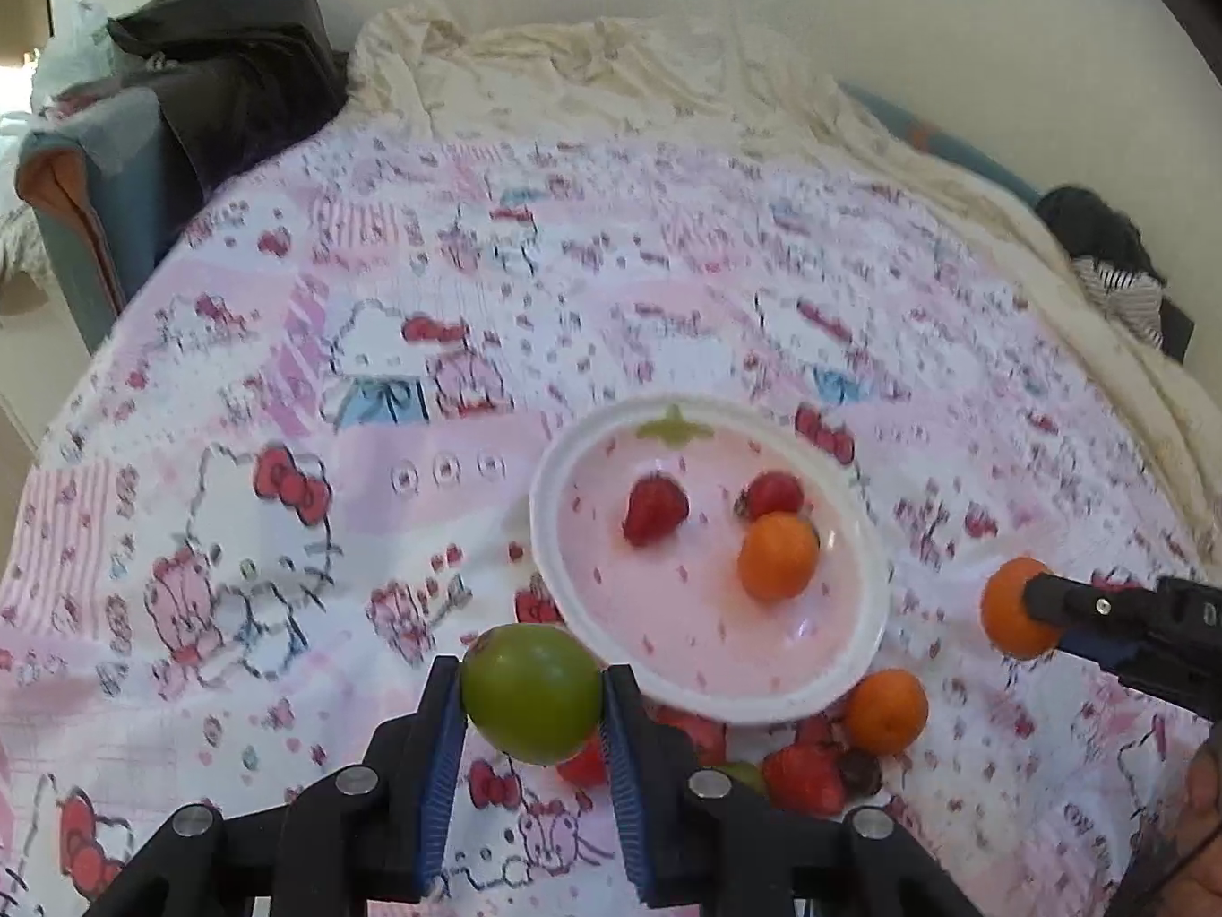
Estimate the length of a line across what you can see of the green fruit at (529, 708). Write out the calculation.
True size ≈ 3.0 cm
Endpoints: (525, 763), (536, 624)
Apparent size = √((536 − 525)² + (763 − 624)²) = 139 px
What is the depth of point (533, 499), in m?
0.257
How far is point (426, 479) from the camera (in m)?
0.274
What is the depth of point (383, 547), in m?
0.260
